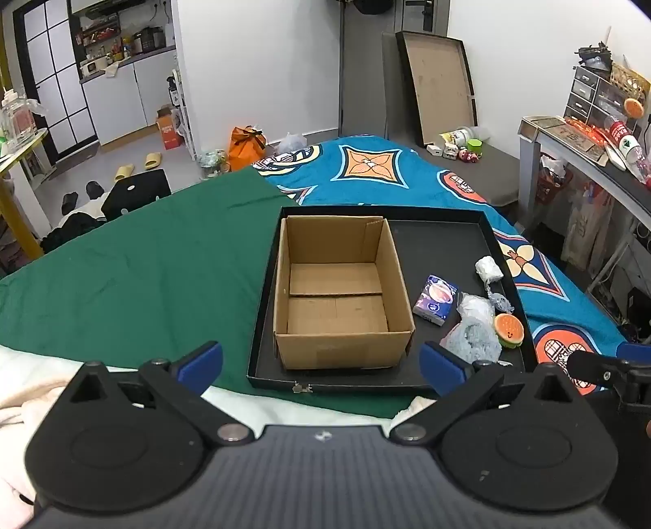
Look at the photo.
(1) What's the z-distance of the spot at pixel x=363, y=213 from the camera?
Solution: about 56.5 centimetres
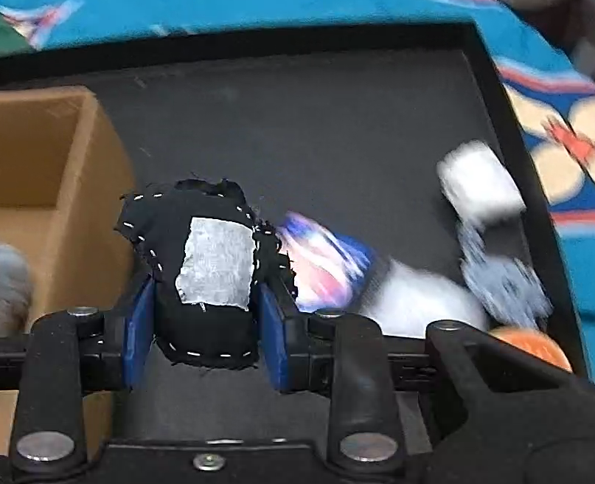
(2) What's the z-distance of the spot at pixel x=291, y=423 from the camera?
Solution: about 26.7 centimetres
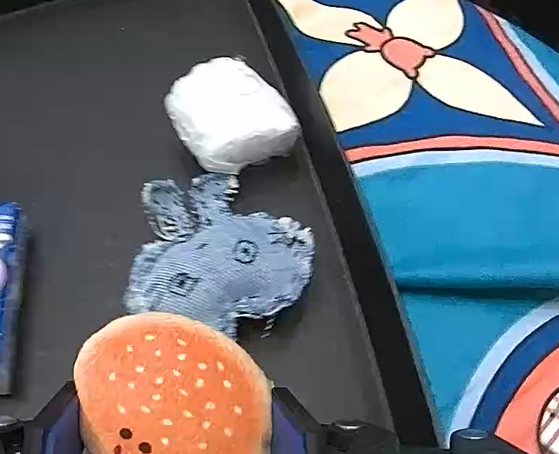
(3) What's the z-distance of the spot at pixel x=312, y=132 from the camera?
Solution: about 22.7 centimetres
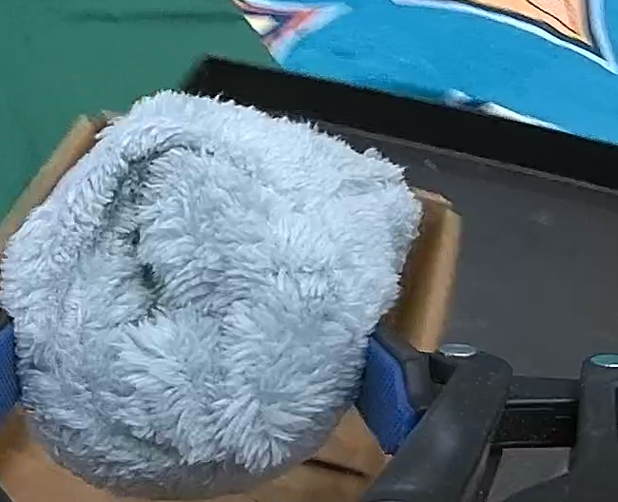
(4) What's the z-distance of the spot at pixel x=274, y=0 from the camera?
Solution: about 51.3 centimetres
